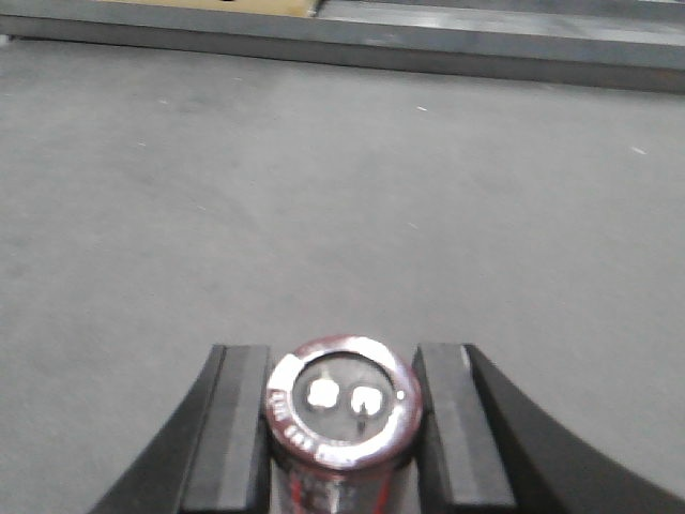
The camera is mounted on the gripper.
Estimate the distance between the camera and point x=526, y=149. Answer in a sentence.
=> The distance from the camera to point x=526, y=149 comes out to 75.1 cm.
Estimate the distance between the camera and point x=79, y=305. Answer in a sentence.
=> The distance from the camera to point x=79, y=305 comes out to 54.9 cm.
Estimate the distance between the camera and point x=371, y=102. Answer in a sentence.
=> The distance from the camera to point x=371, y=102 comes out to 84.4 cm.
Estimate the distance between the camera and point x=125, y=133. Answer in a sentence.
=> The distance from the camera to point x=125, y=133 comes out to 78.8 cm.
Estimate the distance between the camera and point x=490, y=82. Answer in a sentence.
=> The distance from the camera to point x=490, y=82 comes out to 88.7 cm.
Estimate the distance between the camera and point x=169, y=131. Answer in a sentence.
=> The distance from the camera to point x=169, y=131 comes out to 79.0 cm.
Measure point x=490, y=82 to point x=125, y=133, straight line. Answer in a sentence.
=> Point x=490, y=82 and point x=125, y=133 sit about 59.0 cm from each other.
Point x=12, y=162 — depth? Answer in a sentence.
=> The estimated depth of point x=12, y=162 from the camera is 74.2 cm.
